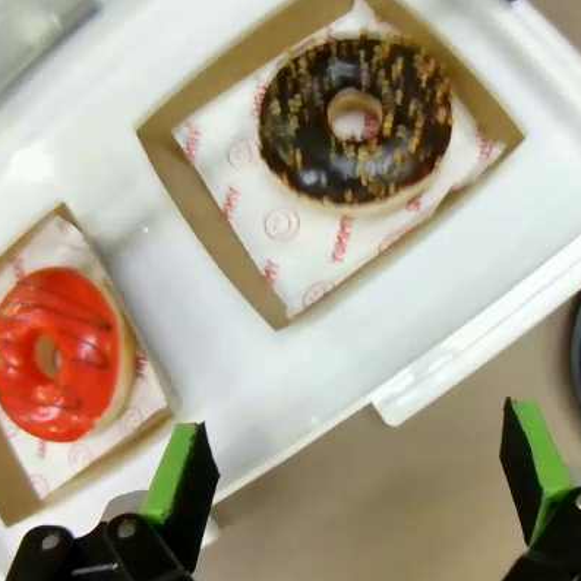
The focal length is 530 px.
Suppose the robot spins its wrist half a turn around the camera's viewing axis. Would the red-iced donut located at <63, 344> then appear left or right of the chocolate donut located at <381, 73>?
1. right
2. left
1

To tow the red-iced donut located at <63, 344> toward the nearer side edge of the picture, do you pull it right?
1. yes
2. no
2

With pixel rows counted downward from the top edge, which has the smaller row number, the red-iced donut located at <63, 344> or the chocolate donut located at <381, 73>?
1. the chocolate donut
2. the red-iced donut
1

